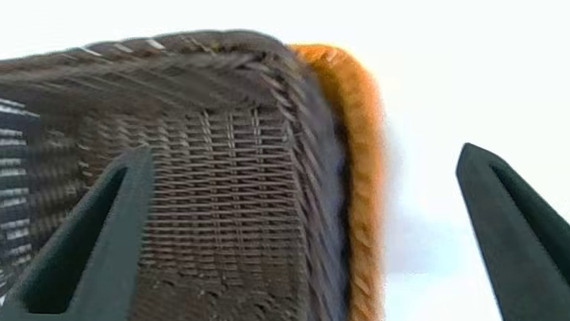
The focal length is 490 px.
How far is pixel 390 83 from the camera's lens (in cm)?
42.8

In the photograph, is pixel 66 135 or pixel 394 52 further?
pixel 66 135

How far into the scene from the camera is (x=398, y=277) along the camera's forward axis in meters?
0.430

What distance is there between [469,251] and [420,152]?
0.090 metres

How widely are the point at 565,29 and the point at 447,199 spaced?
0.150m

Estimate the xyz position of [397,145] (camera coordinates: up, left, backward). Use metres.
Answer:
(0.012, -0.096, -0.427)

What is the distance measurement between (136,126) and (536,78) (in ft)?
1.155

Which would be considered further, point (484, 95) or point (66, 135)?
point (66, 135)

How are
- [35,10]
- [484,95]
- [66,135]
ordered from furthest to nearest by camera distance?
[35,10] > [66,135] > [484,95]

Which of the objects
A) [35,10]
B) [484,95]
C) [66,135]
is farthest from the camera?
[35,10]

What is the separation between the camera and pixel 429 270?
416mm

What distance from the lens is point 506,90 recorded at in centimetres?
38.5

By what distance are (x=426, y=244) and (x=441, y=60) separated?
0.153 metres

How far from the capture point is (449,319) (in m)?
0.410

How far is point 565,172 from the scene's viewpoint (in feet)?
1.205

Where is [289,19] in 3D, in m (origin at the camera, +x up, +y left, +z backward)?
(0.134, -0.003, -0.473)

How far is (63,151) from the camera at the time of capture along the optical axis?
50.6 centimetres

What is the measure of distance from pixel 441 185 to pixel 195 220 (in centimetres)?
22.1

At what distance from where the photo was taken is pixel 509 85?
38.4 centimetres

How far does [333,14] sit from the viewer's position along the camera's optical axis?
0.452 meters

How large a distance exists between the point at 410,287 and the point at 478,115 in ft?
0.507

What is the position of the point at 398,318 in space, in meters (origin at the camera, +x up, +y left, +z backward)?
(-0.139, -0.099, -0.430)
